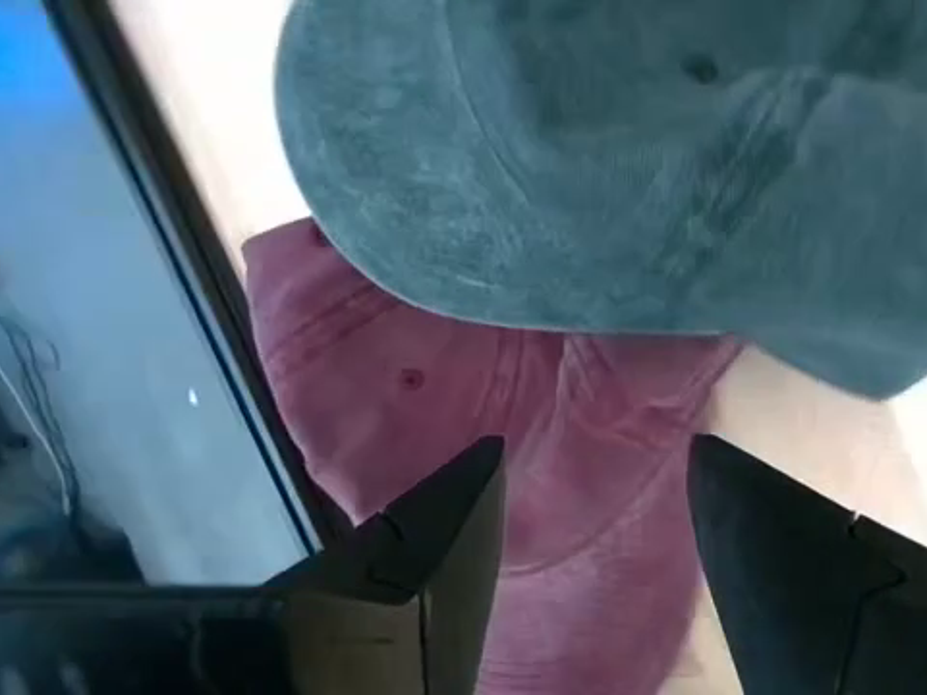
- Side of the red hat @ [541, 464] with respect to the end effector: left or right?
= left
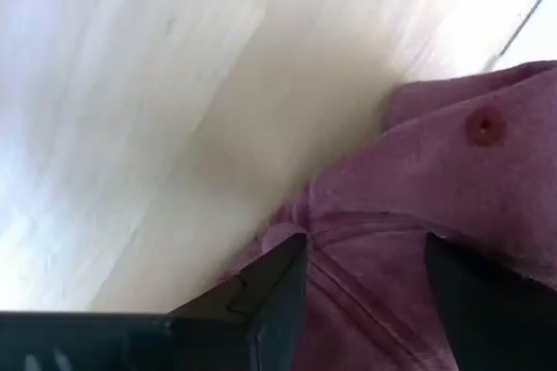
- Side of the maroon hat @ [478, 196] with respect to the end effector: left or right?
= right
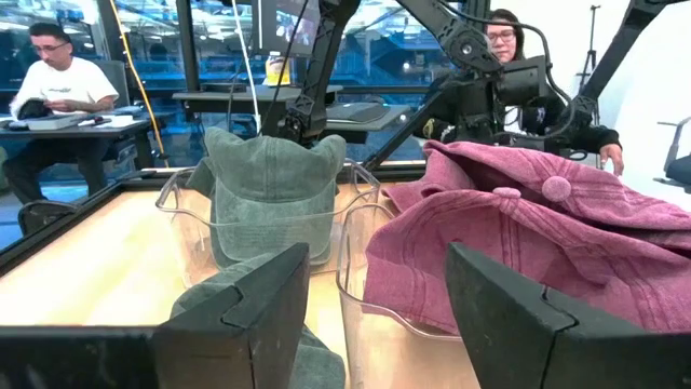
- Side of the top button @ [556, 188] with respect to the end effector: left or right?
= right
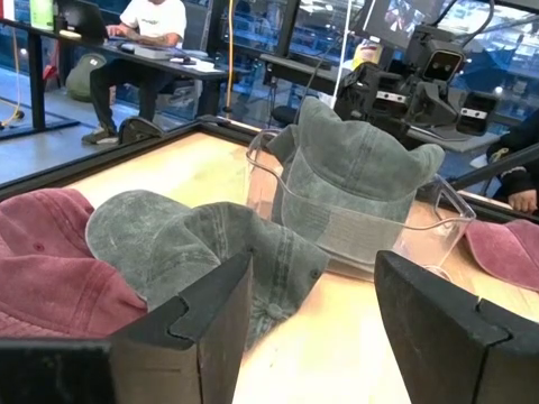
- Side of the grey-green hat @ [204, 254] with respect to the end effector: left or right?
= left
